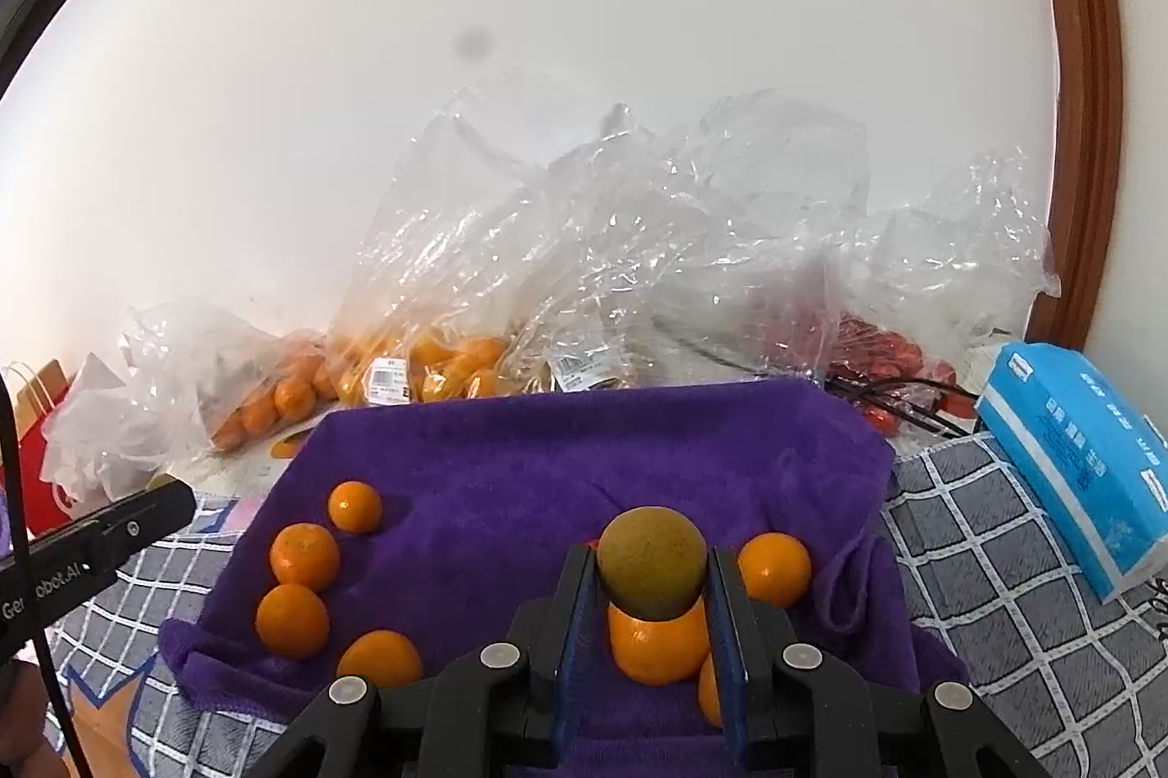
Prompt: With the gripper camera view in mind, would the yellow-green fruit at (652, 549) be wider than 5.8cm? Write 1 for yes and 0 for no.
Response: 0

Prompt: Looking at the yellow-green fruit at (652, 549), would the purple towel at (489, 490) have to come closer to the camera or go farther from it to end up there?
Response: Closer.

